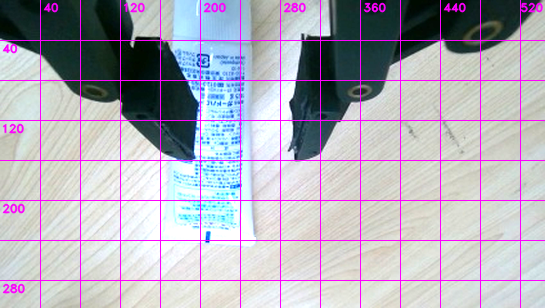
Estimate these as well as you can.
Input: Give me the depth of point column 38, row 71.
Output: Estimated at 0.162 metres.
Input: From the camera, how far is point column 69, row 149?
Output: It's roughly 0.176 metres from the lens.
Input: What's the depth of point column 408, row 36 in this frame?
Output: Its depth is about 0.065 metres.
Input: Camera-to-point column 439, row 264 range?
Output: Looks like 0.219 metres.
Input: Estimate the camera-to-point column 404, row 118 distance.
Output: I'd estimate 0.183 metres.
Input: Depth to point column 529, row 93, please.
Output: It's 0.184 metres away.
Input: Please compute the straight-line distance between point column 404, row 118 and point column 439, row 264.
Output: I get 0.126 metres.
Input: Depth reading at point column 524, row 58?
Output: Point column 524, row 58 sits about 0.177 metres away.
